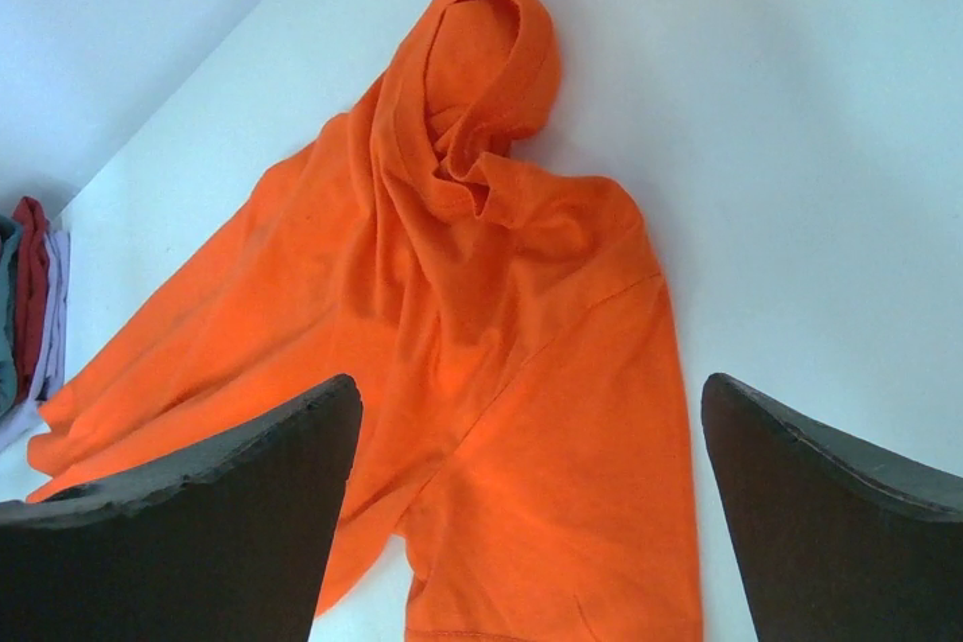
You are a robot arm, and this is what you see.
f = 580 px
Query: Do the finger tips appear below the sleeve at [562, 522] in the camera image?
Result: No.
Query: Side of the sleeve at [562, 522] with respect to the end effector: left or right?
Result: Confirmed: right.
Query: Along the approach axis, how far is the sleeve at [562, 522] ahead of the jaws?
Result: It's 2.0cm.
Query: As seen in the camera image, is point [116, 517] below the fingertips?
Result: Yes.
